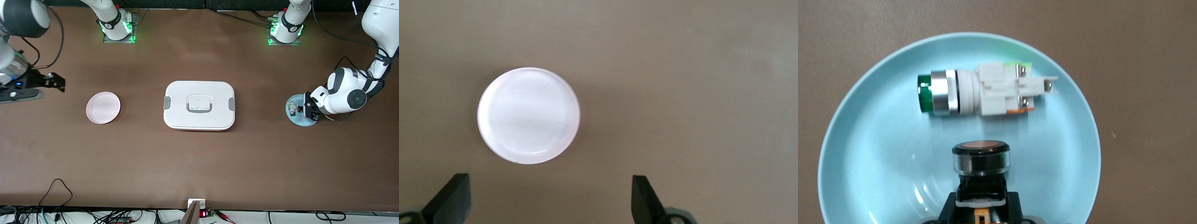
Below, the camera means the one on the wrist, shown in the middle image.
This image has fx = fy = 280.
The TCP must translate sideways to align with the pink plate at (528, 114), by 6.8 cm to the left.
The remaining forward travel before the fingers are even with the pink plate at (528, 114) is 35.7 cm.
